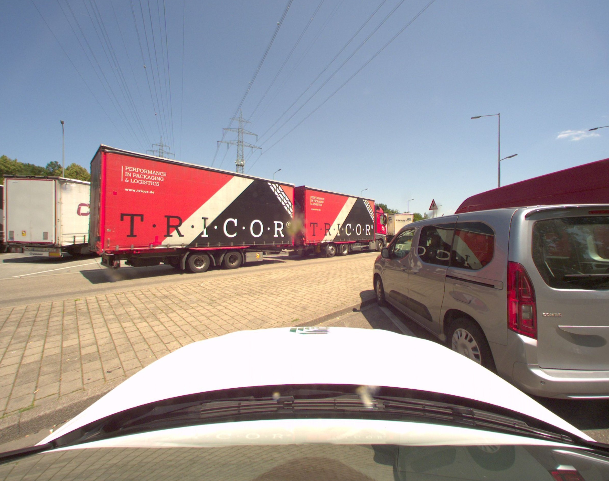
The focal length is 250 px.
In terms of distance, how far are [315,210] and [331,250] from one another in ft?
8.99

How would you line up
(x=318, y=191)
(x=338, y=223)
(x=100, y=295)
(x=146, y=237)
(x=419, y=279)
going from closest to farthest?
(x=419, y=279) → (x=100, y=295) → (x=146, y=237) → (x=318, y=191) → (x=338, y=223)

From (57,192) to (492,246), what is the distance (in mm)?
16124

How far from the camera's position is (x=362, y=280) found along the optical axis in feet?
24.3

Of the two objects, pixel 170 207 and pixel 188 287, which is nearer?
pixel 188 287

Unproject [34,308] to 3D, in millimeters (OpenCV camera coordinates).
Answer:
(-4864, 1210, 4550)

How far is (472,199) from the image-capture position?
21.1 feet

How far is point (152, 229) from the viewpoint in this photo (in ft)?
26.9

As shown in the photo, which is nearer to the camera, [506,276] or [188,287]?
[506,276]

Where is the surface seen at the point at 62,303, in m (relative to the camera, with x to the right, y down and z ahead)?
(-4.65, 1.18, 4.83)

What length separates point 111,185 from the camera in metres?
7.38

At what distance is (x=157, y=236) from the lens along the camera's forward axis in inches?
331

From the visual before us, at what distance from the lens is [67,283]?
7728 mm

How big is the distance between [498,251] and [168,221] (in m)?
9.11

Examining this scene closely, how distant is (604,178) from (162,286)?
847cm

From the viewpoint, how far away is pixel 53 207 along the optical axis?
11.3 meters

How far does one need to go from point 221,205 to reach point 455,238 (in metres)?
8.79

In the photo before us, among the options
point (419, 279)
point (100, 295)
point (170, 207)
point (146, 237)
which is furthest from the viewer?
point (170, 207)

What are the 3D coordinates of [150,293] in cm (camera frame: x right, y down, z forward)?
(-353, 120, 573)

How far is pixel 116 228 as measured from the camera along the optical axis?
7.55 m

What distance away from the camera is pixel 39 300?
5529 mm

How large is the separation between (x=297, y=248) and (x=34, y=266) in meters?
11.8

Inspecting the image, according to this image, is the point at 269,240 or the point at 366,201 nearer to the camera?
the point at 269,240
